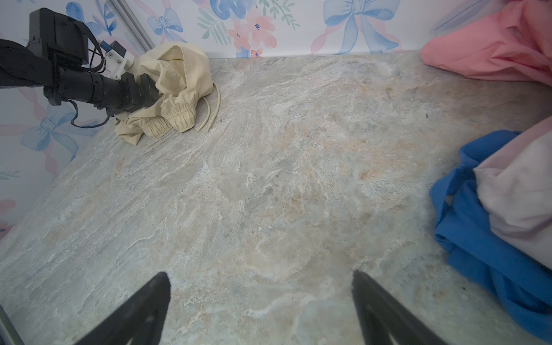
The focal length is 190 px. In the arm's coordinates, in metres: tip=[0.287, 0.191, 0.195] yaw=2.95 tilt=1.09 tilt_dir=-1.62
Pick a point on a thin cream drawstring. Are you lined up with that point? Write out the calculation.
Thin cream drawstring: pixel (215, 113)
Spot straight below the gripper: (301, 300)
Gap right in the picture ≈ -0.159 m
Gap up in the picture ≈ 0.363 m
Picture right, in the arm's axes = (cos(yaw), sin(yaw)) = (cos(2.95), sin(2.95)) = (-0.982, 0.190)
Picture up, in the arm's axes = (-sin(yaw), cos(yaw)) = (-0.190, -0.982)
Move = gap right × picture right + gap up × picture up = -0.159 × (-0.982, 0.190) + 0.363 × (-0.190, -0.982) = (0.087, -0.387) m
Goal = tip + move = (0.287, 0.191) + (0.087, -0.387) = (0.374, -0.196) m
Distance to move = √(0.087² + (-0.387)²) = 0.397 m
Lined up (within 0.02 m)? 0.397 ≥ 0.02, so no
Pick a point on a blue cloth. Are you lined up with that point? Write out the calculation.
Blue cloth: pixel (484, 258)
Spot straight below the gripper: (301, 300)
Gap right in the picture ≈ 0.181 m
Gap up in the picture ≈ 0.027 m
Picture right, in the arm's axes = (cos(yaw), sin(yaw)) = (cos(2.95), sin(2.95)) = (-0.982, 0.190)
Picture up, in the arm's axes = (-sin(yaw), cos(yaw)) = (-0.190, -0.982)
Move = gap right × picture right + gap up × picture up = 0.181 × (-0.982, 0.190) + 0.027 × (-0.190, -0.982) = (-0.183, 0.008) m
Goal = tip + move = (0.287, 0.191) + (-0.183, 0.008) = (0.104, 0.199) m
Distance to move = √((-0.183)² + 0.008²) = 0.183 m
Lined up (within 0.02 m)? 0.183 ≥ 0.02, so no
